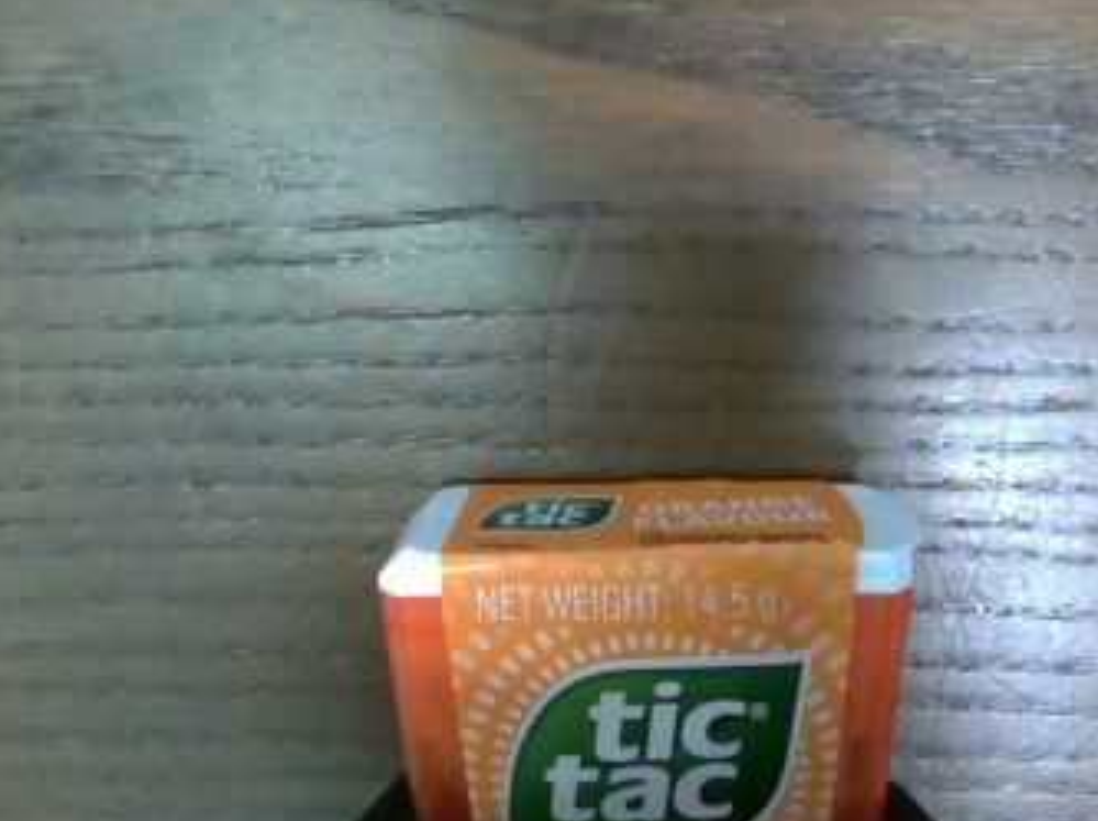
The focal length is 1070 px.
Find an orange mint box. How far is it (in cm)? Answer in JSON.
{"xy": [647, 628], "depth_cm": 7.3}
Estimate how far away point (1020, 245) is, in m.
0.083
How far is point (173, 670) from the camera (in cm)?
9.1
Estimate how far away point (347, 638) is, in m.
0.091
